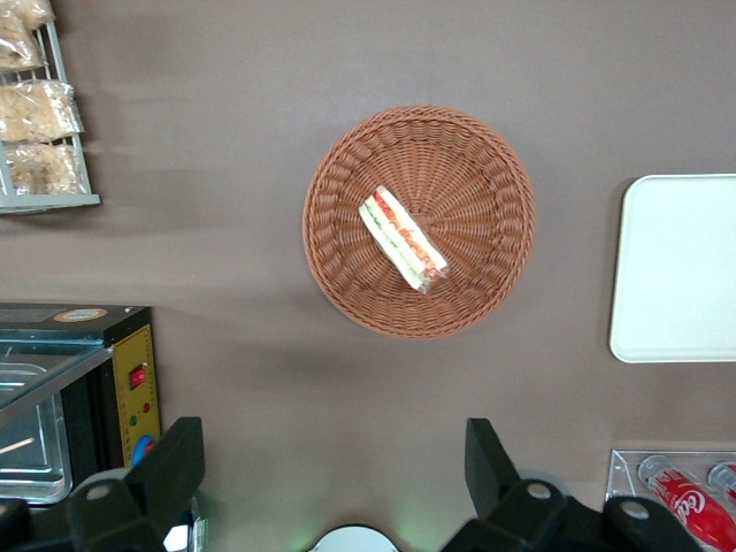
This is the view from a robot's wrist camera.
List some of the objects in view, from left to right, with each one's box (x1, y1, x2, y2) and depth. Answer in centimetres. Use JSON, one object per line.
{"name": "bagged bread", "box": [0, 80, 83, 143], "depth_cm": 55.8}
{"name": "gray wire rack", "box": [0, 22, 100, 214], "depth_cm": 57.0}
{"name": "bagged bread", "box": [6, 144, 89, 194], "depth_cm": 56.7}
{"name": "brown wicker basket", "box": [304, 106, 536, 338], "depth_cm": 58.8}
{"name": "wrapped sandwich", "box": [359, 186, 448, 293], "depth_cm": 51.1}
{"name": "white tray", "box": [610, 175, 736, 362], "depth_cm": 62.6}
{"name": "red soda bottle", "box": [638, 455, 736, 552], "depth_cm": 58.3}

